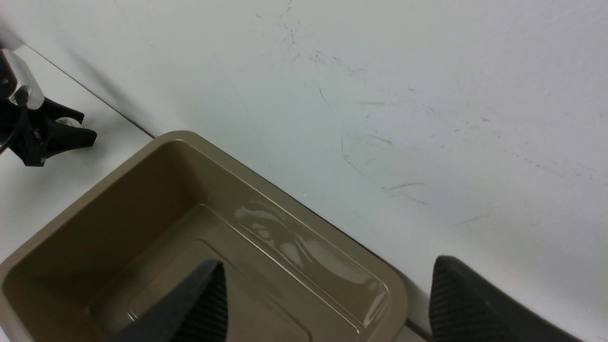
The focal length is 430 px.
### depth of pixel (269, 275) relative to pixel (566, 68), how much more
Approximately 30.7 cm

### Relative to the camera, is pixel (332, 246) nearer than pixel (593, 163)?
No

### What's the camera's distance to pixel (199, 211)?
Approximately 49.4 cm

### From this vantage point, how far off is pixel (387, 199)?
Approximately 26.3 cm

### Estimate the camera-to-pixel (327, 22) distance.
Approximately 18.6 cm

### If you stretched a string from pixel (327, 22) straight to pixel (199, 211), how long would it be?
Approximately 35.3 cm

